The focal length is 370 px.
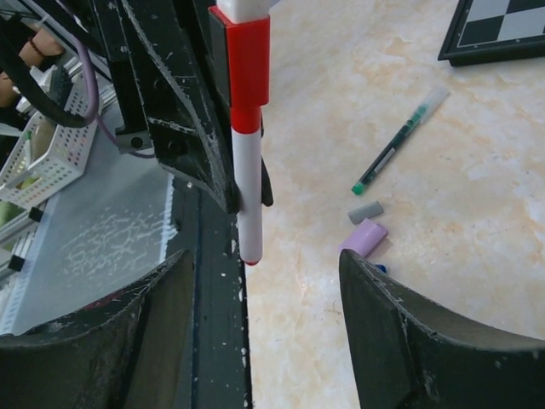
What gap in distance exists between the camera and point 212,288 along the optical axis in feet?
1.354

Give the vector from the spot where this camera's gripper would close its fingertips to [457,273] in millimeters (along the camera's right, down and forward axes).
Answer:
(145, 32, 132)

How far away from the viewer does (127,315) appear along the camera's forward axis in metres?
0.082

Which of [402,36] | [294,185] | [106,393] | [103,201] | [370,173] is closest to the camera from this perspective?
[106,393]

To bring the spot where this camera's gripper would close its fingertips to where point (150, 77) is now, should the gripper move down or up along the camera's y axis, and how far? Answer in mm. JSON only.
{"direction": "up", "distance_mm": 79}

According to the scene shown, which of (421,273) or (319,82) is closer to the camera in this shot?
(421,273)

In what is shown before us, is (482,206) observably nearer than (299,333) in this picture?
Yes

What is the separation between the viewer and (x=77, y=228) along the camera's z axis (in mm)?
667

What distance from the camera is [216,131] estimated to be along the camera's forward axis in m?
0.132

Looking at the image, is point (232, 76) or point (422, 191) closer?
point (232, 76)

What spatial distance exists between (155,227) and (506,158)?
1.429 ft

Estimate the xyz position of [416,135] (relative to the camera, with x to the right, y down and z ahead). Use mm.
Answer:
(145, -69, 368)

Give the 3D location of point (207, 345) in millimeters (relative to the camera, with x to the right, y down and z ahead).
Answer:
(-67, 144, 375)

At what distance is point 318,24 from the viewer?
0.581 metres

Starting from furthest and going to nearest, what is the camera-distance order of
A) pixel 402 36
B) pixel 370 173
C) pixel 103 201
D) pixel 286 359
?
pixel 103 201, pixel 402 36, pixel 370 173, pixel 286 359

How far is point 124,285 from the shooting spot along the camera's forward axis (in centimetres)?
50.1

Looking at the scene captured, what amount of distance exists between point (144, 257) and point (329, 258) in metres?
0.280

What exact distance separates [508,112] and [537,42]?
6.6 centimetres

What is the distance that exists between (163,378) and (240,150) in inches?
2.77

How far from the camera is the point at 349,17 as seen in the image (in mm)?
545

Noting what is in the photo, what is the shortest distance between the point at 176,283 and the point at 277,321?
248 millimetres

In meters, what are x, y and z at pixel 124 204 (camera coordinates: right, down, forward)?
(-0.247, 0.001, 0.616)

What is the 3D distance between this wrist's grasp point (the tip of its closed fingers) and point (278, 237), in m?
0.254

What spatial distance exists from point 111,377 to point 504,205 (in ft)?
1.007

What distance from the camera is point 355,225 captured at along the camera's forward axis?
355 mm

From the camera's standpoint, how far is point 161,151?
18.2 centimetres

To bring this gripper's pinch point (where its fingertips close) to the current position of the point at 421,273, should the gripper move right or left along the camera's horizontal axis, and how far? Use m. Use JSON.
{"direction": "right", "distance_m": 0.123}
